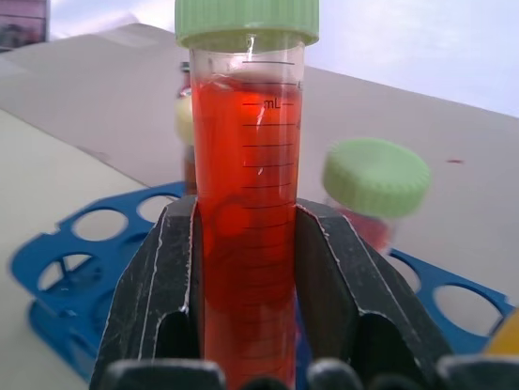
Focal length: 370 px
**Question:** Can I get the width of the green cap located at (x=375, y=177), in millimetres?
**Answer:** My estimate is 35 millimetres.

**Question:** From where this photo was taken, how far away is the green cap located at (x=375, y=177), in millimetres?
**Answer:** Estimated at 124 millimetres.

